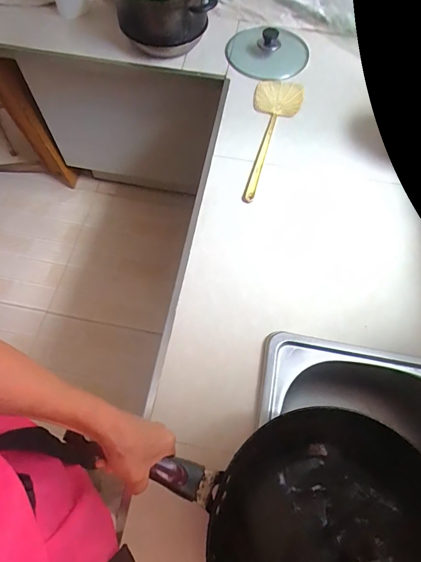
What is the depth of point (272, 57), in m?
0.90
